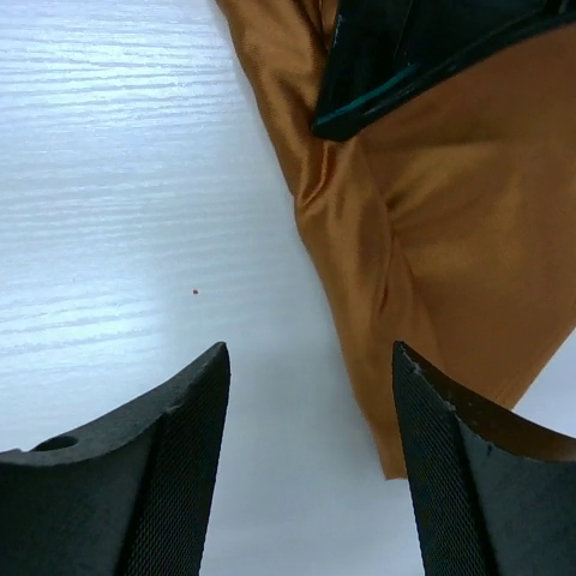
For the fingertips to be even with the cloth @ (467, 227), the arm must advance 74mm.
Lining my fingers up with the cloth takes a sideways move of 70mm to the right.
